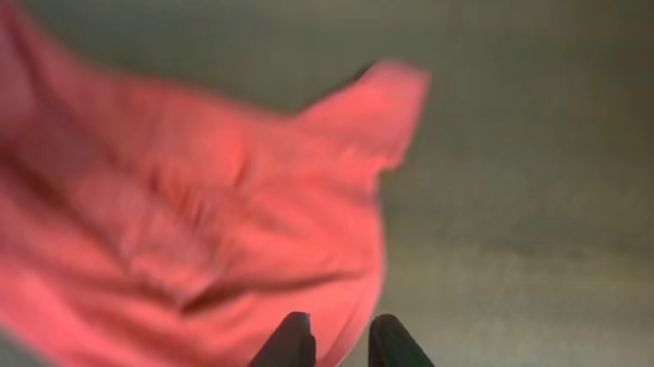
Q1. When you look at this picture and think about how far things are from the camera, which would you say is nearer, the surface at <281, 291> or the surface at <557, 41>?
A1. the surface at <281, 291>

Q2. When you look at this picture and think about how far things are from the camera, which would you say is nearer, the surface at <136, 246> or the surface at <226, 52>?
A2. the surface at <136, 246>

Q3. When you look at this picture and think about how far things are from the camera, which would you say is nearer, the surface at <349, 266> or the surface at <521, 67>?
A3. the surface at <349, 266>

